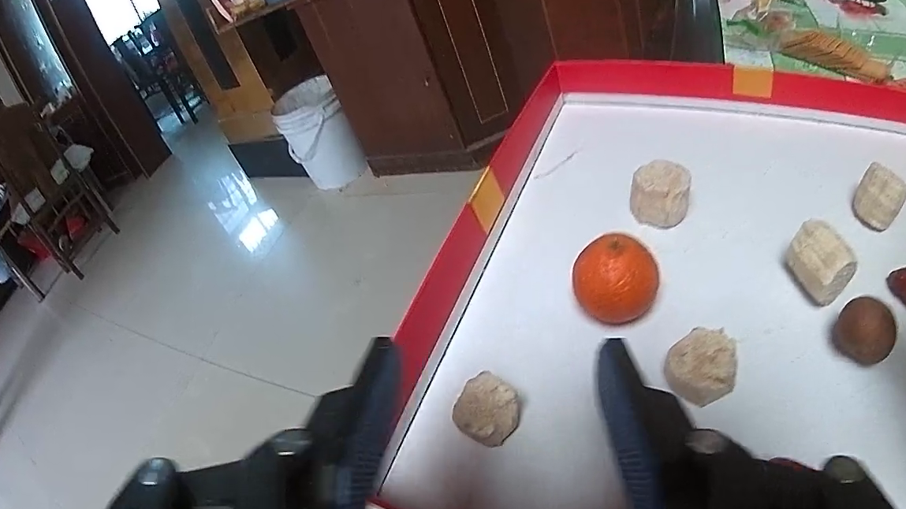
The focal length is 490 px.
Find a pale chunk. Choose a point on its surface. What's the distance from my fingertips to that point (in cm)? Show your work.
Where the fingertips would meet: pixel (498, 348), depth ≈ 13.1 cm
Pale chunk: pixel (486, 409), depth ≈ 15.1 cm
Forward = object depth − fingertip depth = 15.1 − 13.1 = 2.0 cm
Right of the fingertips ≈ -0.4 cm
Down from the fingertips ≈ 2.7 cm
Straight-line distance = √(forward² + right² + down²) = √(2.0² + (-0.4)² + 2.7²) = 3.4 cm
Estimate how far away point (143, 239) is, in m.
2.065
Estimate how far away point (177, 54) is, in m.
3.015
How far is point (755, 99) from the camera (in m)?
0.254
